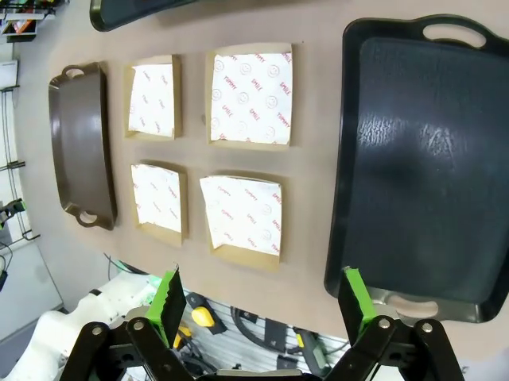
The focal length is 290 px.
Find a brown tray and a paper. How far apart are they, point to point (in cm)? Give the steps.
Brown tray: at (78, 110), depth ≈ 60.4 cm
Paper: at (242, 206), depth ≈ 46.2 cm
Offset across the image ≈ 48.2 cm
Depth offset = 60.4 - 46.2 = 14.2 cm
Distance = sqrt(offset across the image^2 + depth offset^2) = sqrt(48.2^2 + 14.2^2) = 50.2 cm
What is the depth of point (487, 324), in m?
0.328
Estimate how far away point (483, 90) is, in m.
0.259
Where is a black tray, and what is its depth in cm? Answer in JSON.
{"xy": [421, 216], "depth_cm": 34.2}
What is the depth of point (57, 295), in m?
3.563
